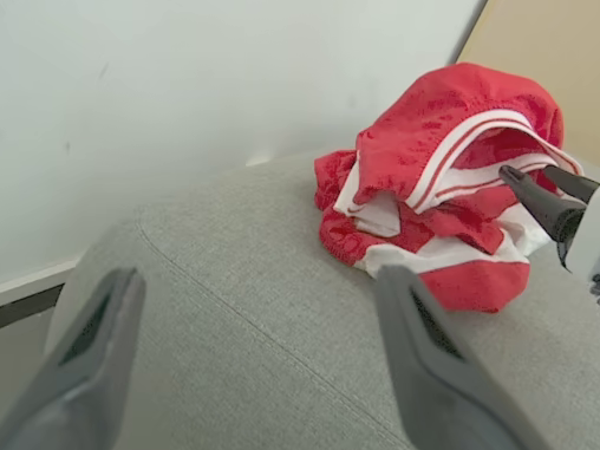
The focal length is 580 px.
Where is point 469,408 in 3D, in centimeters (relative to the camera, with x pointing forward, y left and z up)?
(8.0, -2.3, -2.5)

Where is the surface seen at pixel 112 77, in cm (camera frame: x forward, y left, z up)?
(66.0, 21.9, 17.4)

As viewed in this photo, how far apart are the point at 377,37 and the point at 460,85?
77.2 centimetres

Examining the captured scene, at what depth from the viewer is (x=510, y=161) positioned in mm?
481

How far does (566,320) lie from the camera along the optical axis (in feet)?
1.644

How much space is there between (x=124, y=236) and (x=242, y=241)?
98mm

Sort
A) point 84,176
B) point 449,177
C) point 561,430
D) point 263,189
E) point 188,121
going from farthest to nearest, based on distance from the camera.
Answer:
point 188,121 > point 84,176 > point 263,189 > point 449,177 > point 561,430

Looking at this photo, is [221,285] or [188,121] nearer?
[221,285]

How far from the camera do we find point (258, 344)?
402mm

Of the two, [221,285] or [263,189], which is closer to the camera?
[221,285]

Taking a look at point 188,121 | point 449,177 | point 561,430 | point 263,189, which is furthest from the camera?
point 188,121

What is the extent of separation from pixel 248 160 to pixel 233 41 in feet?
0.884

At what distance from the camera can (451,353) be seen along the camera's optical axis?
90 millimetres

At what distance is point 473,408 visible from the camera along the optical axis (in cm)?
8.0

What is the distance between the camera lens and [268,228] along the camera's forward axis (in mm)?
481

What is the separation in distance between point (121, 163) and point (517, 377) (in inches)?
21.84

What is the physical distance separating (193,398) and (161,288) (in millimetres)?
85

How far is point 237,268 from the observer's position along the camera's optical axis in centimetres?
43.6

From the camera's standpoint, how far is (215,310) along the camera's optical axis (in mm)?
415

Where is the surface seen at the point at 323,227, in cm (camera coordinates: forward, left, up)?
(47.3, -1.9, -0.2)

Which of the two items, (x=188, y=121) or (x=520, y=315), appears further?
(x=188, y=121)

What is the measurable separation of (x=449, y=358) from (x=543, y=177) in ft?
1.378

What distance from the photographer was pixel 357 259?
455 millimetres
